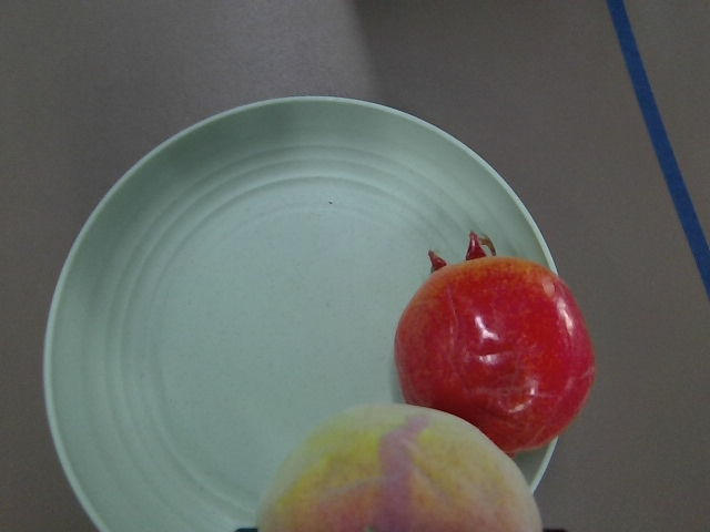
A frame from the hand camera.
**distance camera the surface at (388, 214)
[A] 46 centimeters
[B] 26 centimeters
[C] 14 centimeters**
[B]

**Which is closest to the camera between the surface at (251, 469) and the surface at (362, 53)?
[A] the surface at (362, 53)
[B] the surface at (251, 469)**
[B]

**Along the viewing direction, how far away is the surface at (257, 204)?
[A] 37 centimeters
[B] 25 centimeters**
[B]

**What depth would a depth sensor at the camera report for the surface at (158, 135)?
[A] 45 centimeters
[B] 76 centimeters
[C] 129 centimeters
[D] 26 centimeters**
[D]

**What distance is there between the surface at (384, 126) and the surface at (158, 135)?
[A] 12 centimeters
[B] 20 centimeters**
[A]

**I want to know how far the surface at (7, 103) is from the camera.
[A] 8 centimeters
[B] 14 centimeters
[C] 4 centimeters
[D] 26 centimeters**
[D]

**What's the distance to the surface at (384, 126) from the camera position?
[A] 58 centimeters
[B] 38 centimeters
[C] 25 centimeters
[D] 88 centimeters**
[C]

